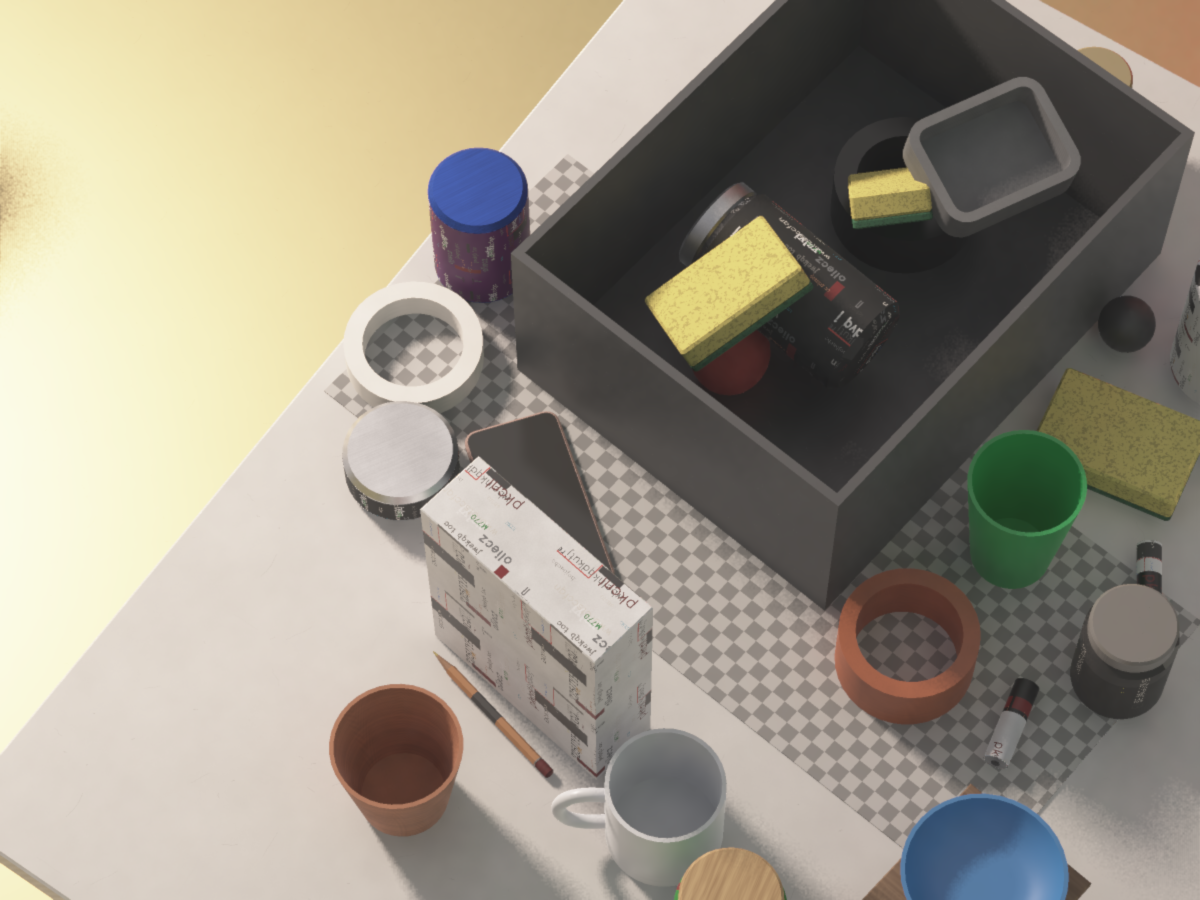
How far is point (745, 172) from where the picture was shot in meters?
2.560

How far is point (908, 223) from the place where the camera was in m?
2.482

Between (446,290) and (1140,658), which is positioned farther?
(446,290)

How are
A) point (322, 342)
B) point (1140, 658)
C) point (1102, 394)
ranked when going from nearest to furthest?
point (1140, 658)
point (1102, 394)
point (322, 342)

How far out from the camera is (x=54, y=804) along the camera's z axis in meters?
2.328

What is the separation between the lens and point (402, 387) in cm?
245.1

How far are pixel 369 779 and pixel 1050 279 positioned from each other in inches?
23.36

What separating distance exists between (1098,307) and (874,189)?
8.04 inches

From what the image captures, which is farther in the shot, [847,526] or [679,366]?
[679,366]

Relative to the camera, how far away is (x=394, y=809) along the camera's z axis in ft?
7.324

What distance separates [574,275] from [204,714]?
419mm

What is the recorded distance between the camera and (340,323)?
10.561 ft

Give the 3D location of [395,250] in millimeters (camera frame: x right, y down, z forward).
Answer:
(-201, -196, 3257)

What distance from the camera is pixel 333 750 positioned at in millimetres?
2250

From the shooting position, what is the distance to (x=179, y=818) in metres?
2.323

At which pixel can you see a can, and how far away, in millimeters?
(399,459), 2411 millimeters

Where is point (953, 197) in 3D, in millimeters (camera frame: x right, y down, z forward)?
(258, -184, 2417)

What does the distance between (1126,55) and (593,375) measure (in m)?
0.543

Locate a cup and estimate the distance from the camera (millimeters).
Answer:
(397, 756), 2339 millimeters
